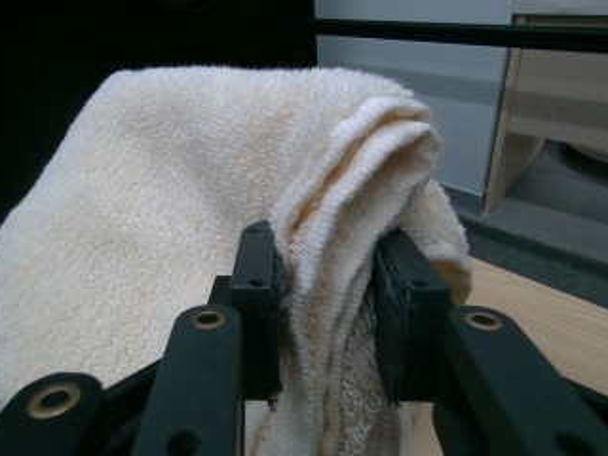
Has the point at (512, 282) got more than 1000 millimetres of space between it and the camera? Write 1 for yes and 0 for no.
0
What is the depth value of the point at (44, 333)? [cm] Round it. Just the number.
11
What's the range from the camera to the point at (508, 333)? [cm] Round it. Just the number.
7
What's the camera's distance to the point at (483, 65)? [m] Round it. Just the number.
1.28
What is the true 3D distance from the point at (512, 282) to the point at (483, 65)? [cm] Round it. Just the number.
102
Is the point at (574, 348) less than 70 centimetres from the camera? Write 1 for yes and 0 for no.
1
